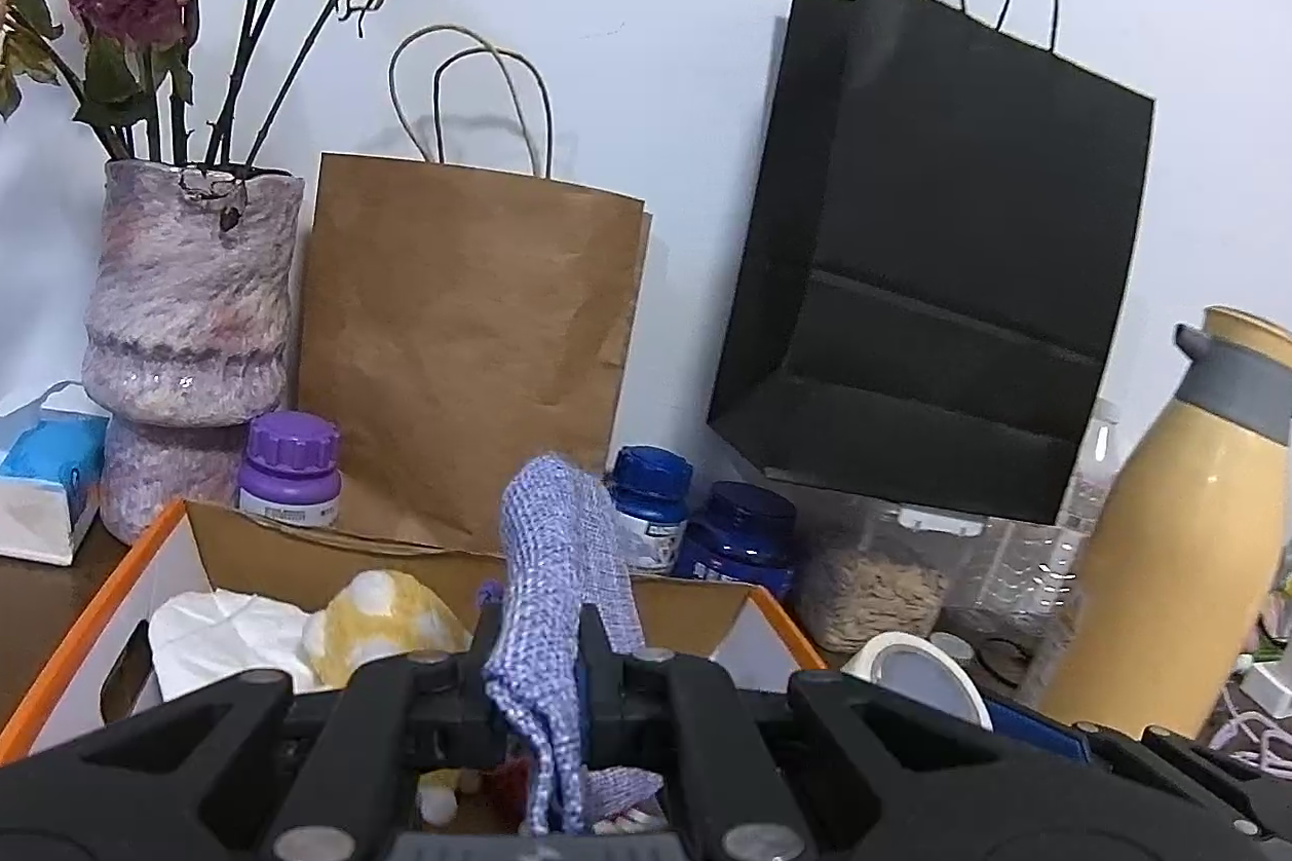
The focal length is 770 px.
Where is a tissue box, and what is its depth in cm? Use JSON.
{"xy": [19, 474], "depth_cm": 37.6}
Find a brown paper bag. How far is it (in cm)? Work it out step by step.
Location: (465, 356)
Opposite edges: (306, 266), (632, 318)
Apparent size = sqrt((632 - 306)**2 + (318 - 266)**2) = 330 px
Real size ~ 20.7 cm
Depth = focal length * real size / apparent size = 770 * 20.7 / 330 = 48.3 cm
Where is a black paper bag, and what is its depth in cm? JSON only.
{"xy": [938, 263], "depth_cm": 42.2}
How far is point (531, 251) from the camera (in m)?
0.44
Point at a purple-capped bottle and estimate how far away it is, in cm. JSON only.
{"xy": [291, 469], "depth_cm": 41.3}
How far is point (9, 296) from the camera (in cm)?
48.9
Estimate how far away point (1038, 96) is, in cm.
39.3
